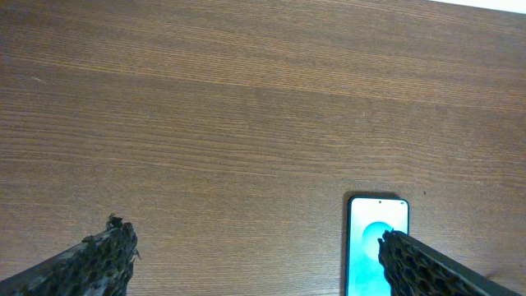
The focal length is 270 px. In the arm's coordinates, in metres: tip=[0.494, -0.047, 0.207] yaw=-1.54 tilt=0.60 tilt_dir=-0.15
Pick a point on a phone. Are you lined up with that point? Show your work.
Phone: at (379, 214)
Where the gripper would land if lowered straight down: (238, 202)
Gap right in the picture ≈ 0.170 m
Gap up in the picture ≈ -0.015 m
Picture right, in the arm's axes = (cos(yaw), sin(yaw)) = (cos(-1.54), sin(-1.54)) = (0.031, -1.000)
Picture up, in the arm's axes = (-sin(yaw), cos(yaw)) = (1.000, 0.031)
Move = gap right × picture right + gap up × picture up = 0.170 × (0.031, -1.000) + (-0.015) × (1.000, 0.031) = (-0.010, -0.170) m
Target = tip + move = (0.494, -0.047) + (-0.010, -0.170) = (0.484, -0.217) m
Length of the move = √((-0.010)² + (-0.170)²) = 0.170 m
Lined up (within 0.02 m)? 0.170 ≥ 0.02, so no
